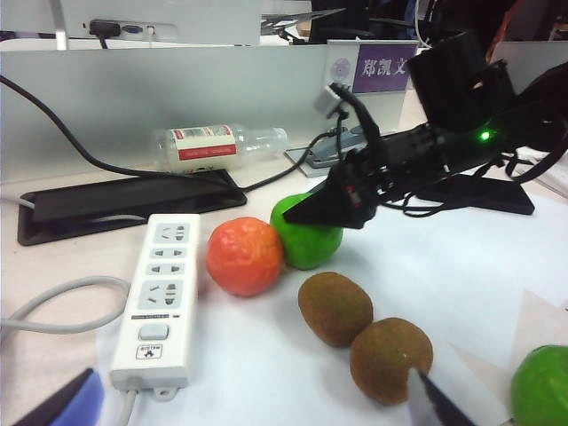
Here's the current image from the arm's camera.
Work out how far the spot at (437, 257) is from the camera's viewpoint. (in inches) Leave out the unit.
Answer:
18.8
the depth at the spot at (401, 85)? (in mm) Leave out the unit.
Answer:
726
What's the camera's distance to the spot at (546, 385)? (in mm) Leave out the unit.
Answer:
279
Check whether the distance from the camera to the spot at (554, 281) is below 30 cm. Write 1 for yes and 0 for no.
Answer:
0
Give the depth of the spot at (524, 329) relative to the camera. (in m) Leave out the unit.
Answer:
0.398
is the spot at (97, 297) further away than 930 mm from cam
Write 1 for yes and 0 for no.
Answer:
0
